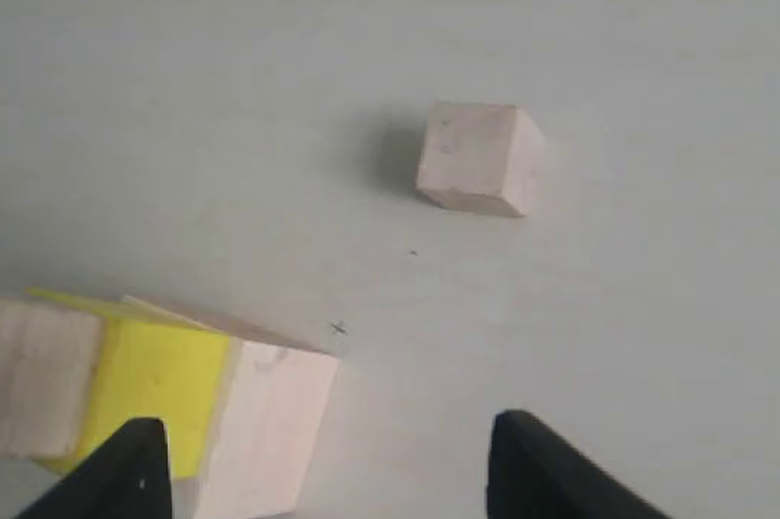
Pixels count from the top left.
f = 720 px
How far back from the lens is the smallest cube at 481,159?
A) 6.6 inches
B) 3.6 inches
C) 11.8 inches
=> C
Give your best guess for how wide the smallest cube at 481,159 is.
A) 1.2 inches
B) 2.2 inches
=> B
What is the distance between the camera and the tower at 105,384?
A) 5.4 inches
B) 10.1 inches
C) 2.9 inches
D) 19.1 inches
=> B
